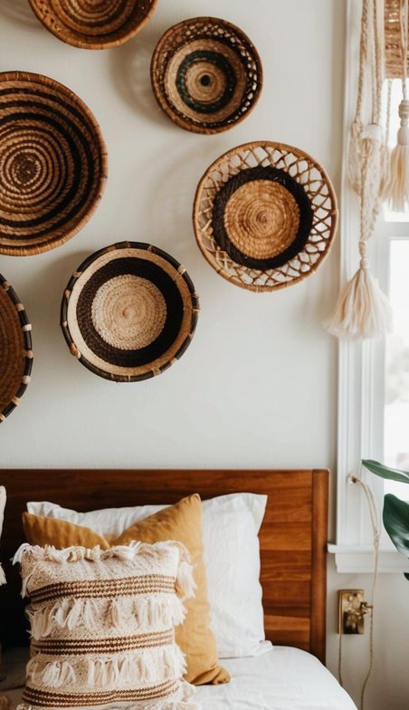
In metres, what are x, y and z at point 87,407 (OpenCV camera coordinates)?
(-0.33, 0.15, 2.45)

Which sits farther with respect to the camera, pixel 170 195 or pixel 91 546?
pixel 170 195

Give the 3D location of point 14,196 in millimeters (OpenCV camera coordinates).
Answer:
(-529, -441, 2388)

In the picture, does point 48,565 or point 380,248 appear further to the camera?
point 380,248

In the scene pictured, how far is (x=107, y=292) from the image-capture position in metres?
2.40

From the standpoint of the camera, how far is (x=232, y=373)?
2481mm

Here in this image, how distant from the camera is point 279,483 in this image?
2450 mm

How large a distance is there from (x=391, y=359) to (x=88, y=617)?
1200 mm

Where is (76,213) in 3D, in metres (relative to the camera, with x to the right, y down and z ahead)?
(-0.35, -0.39, 2.38)

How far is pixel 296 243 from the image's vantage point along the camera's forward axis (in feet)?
7.89

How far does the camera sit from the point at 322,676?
2.20 meters

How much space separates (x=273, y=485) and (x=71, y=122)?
1155mm

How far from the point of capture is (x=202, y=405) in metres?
2.48

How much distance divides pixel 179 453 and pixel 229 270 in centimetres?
54

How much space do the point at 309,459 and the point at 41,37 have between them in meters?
1.41

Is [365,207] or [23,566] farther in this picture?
[365,207]

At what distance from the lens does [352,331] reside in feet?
7.85

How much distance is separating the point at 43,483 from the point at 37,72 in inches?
45.1

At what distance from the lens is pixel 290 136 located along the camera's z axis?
2.48 m

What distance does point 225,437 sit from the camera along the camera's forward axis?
249 centimetres

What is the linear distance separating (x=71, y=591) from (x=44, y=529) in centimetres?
22
